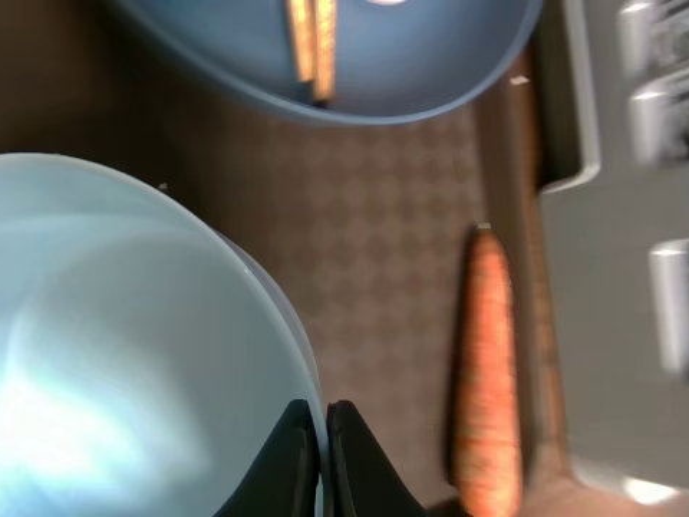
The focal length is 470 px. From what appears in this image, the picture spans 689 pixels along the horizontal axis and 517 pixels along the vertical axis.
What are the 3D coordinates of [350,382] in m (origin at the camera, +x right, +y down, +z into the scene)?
(0.002, 0.053, 0.200)

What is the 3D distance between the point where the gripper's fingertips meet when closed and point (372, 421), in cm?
11.7

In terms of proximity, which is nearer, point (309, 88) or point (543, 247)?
point (309, 88)

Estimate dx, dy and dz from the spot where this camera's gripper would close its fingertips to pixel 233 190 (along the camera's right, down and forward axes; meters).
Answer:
(-0.037, -0.061, 0.085)

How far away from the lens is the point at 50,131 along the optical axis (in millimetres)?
151

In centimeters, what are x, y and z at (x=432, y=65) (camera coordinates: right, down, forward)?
(3.7, -8.2, 20.1)

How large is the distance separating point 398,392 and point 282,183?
0.347ft

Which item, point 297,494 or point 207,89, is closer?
point 297,494

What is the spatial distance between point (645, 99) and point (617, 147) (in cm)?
2.2

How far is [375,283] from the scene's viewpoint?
8.21 inches

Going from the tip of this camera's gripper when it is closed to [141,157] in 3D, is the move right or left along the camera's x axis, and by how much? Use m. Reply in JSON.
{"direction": "left", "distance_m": 0.067}

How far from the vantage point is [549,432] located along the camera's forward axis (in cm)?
25.9

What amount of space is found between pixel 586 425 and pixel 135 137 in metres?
0.257

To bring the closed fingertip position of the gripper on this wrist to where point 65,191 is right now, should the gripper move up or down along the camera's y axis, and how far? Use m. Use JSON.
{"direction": "up", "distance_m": 0.050}

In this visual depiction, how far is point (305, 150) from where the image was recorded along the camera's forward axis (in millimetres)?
196

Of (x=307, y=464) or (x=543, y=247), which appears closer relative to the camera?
(x=307, y=464)

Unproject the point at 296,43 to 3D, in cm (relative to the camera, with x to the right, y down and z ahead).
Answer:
(-2.0, -8.7, 18.8)

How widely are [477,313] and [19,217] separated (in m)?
0.182

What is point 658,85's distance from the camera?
0.213 metres

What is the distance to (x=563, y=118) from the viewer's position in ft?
0.827

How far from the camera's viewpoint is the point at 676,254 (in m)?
0.212

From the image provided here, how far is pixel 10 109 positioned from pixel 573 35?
249mm

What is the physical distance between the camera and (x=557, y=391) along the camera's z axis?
263 millimetres

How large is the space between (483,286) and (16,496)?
19.0cm

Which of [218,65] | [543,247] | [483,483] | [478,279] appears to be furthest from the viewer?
[543,247]

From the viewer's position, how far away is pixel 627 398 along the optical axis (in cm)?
23.1

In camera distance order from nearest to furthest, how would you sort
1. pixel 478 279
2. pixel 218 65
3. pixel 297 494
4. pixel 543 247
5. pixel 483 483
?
pixel 297 494 < pixel 218 65 < pixel 483 483 < pixel 478 279 < pixel 543 247
